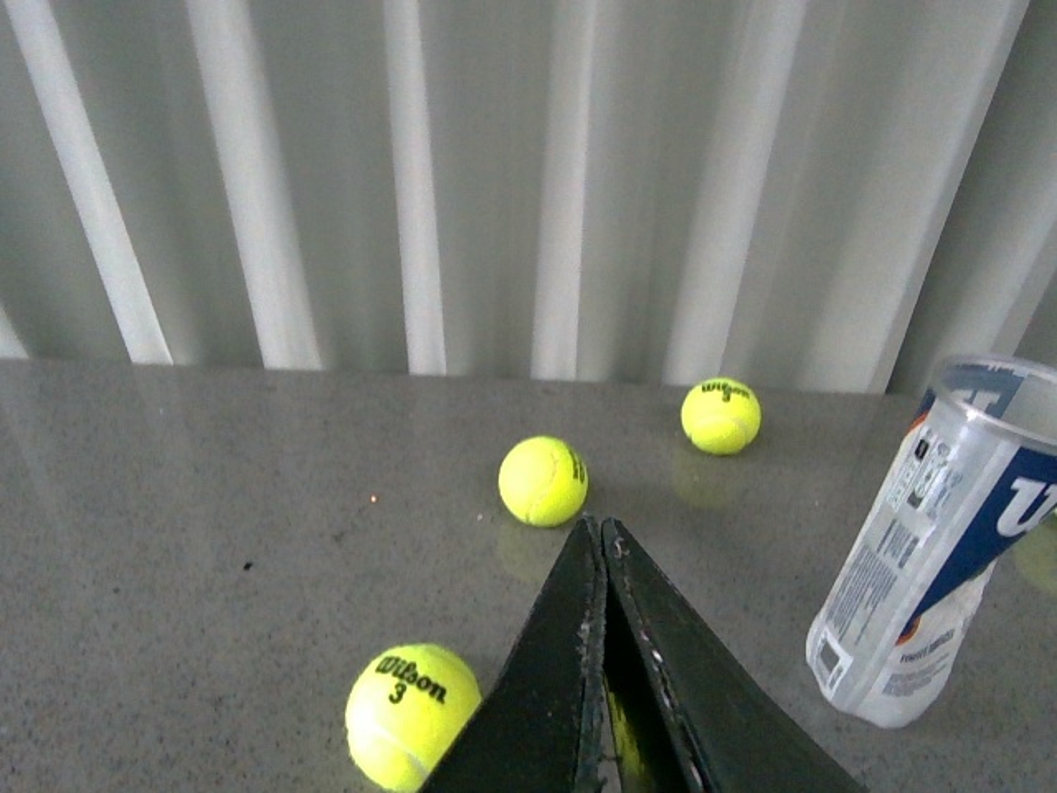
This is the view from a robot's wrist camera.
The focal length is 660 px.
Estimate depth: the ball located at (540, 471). Roughly 48.3 cm
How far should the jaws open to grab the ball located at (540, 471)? Roughly 6.6 cm
